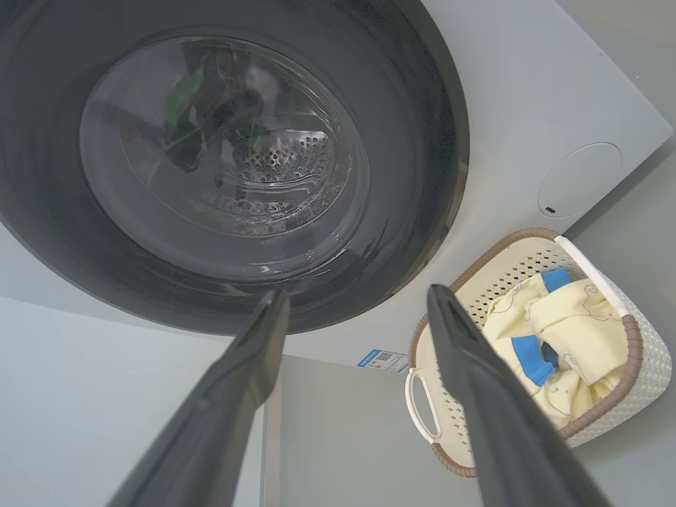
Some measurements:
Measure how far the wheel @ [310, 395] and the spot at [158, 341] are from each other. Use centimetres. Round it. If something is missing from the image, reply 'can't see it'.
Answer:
can't see it
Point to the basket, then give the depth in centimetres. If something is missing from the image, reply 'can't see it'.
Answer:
[634, 335], 27 cm
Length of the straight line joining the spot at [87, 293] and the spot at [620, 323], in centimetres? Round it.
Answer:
61 cm
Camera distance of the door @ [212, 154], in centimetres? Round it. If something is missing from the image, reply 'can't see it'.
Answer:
40 cm
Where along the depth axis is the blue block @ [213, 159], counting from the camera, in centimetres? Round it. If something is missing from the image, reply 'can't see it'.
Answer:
can't see it
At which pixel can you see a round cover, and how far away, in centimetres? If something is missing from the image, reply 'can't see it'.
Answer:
[579, 180], 42 cm
